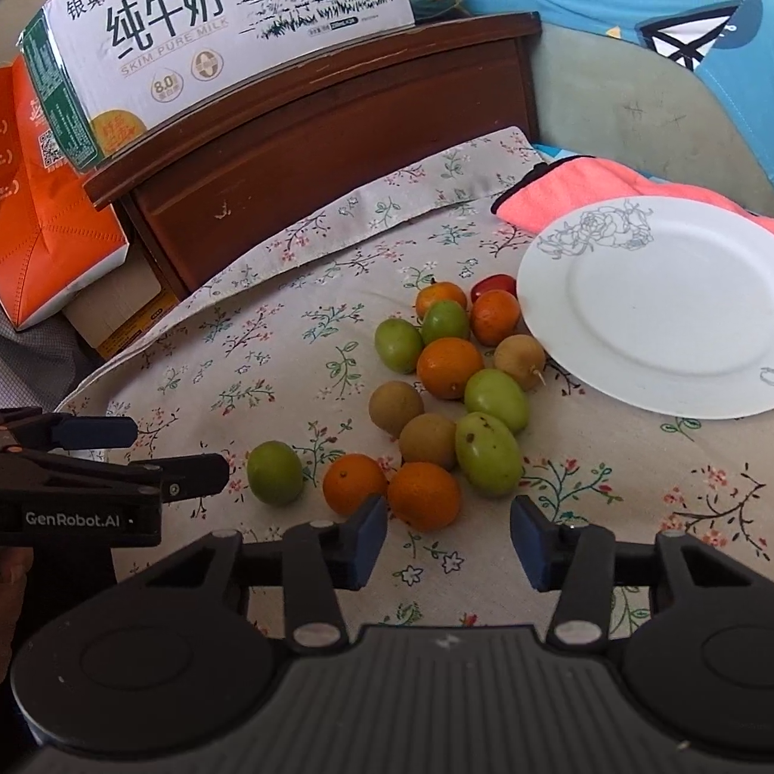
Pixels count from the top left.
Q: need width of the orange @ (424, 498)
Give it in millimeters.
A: 31 millimeters
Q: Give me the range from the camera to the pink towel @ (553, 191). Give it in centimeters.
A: 32.8 centimeters
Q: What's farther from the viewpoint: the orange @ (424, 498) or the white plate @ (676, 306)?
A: the white plate
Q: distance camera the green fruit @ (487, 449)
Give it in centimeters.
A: 18.2 centimeters
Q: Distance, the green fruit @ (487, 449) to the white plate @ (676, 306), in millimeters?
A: 156 millimeters
